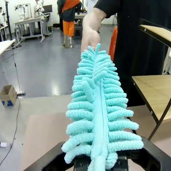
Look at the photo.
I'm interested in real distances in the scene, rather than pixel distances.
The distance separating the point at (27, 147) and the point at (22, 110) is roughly 1.5 m.
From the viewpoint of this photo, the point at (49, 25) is 5.5 m away.
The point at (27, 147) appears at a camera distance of 0.4 m.
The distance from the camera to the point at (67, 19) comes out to 3.0 m.
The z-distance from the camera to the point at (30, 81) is 2.2 m.
